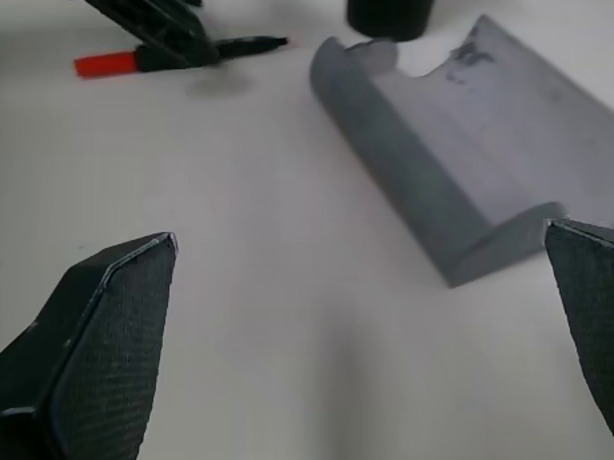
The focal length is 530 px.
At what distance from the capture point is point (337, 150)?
0.879ft

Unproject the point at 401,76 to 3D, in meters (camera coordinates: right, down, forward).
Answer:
(0.057, -0.092, 0.315)

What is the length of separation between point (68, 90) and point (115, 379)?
0.844 ft

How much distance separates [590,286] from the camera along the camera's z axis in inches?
3.38

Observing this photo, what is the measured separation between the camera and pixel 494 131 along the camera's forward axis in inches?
11.21

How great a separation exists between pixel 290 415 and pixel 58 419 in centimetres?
12.1

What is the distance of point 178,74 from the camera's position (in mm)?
301

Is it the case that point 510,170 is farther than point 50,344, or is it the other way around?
point 510,170

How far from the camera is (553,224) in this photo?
0.10 metres

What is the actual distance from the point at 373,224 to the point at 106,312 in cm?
17.5

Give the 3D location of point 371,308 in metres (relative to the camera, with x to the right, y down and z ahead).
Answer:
(0.025, 0.030, 0.203)

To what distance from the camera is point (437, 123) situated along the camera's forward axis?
11.28 inches

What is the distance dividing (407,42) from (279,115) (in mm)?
122

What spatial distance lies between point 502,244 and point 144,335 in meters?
0.16

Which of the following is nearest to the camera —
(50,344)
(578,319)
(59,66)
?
(50,344)

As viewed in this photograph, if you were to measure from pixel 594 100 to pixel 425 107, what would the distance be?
87 mm

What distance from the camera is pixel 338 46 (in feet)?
0.88

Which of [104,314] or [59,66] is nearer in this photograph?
[104,314]

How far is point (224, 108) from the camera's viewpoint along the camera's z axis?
0.924 ft

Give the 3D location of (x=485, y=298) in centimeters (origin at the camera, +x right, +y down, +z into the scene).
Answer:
(7.0, 2.7, 20.8)

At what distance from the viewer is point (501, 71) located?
293mm

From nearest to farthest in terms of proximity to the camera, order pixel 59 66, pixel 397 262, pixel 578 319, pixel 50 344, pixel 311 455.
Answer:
pixel 50 344, pixel 578 319, pixel 311 455, pixel 397 262, pixel 59 66

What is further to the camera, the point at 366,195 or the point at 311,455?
the point at 366,195
